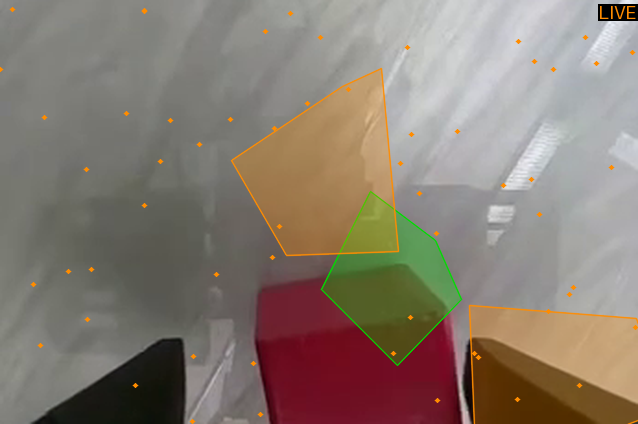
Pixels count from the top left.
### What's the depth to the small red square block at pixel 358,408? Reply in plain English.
The camera sees the small red square block at pixel 358,408 at a depth of 3.6 in.

